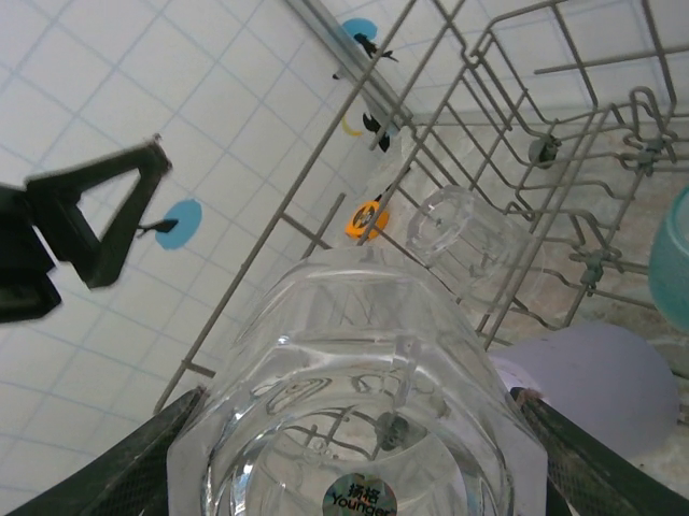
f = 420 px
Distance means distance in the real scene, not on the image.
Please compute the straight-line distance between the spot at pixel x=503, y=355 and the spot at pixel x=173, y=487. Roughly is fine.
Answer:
17 cm
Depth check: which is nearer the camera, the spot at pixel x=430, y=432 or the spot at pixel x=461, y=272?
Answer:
the spot at pixel x=430, y=432
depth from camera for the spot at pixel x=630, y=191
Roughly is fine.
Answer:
35 cm
